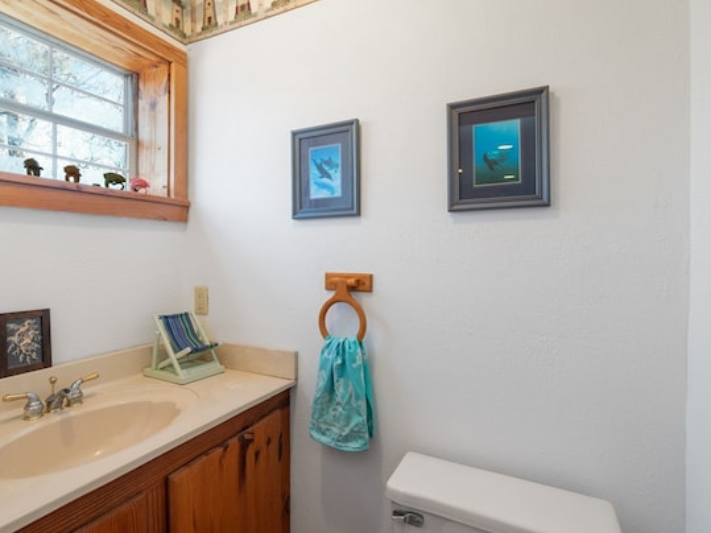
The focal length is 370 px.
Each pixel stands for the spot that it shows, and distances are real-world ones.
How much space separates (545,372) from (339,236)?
2.42ft

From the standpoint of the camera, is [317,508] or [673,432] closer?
[673,432]

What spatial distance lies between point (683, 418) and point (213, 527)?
124cm

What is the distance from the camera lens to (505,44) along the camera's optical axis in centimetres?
104

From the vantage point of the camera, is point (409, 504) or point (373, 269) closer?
point (409, 504)

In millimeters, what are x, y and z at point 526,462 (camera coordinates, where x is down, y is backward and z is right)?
(545, -1026, 475)

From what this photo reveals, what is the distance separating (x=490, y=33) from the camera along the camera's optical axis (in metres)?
1.06

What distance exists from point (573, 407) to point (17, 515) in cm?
121

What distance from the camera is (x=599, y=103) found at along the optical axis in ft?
3.14

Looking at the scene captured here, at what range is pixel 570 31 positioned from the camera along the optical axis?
98cm

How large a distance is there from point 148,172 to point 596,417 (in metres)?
1.81

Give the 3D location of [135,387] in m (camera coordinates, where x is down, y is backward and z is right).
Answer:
(0.42, -1.26, -0.77)

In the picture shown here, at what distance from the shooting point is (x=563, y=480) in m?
0.99

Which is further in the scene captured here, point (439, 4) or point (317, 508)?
point (317, 508)

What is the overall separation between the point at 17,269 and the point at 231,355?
2.39 feet

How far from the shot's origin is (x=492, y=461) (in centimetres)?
106

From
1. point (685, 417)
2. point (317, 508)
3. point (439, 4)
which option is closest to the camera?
point (685, 417)

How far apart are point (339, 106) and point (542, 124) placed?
63 cm

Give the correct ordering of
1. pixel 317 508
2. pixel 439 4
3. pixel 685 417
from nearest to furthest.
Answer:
pixel 685 417 → pixel 439 4 → pixel 317 508

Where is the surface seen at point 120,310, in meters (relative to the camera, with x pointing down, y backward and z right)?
(0.17, -1.34, -0.87)

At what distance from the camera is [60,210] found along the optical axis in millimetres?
1150

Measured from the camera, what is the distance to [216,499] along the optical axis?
3.34 ft

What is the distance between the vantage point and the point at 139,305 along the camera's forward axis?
4.62ft
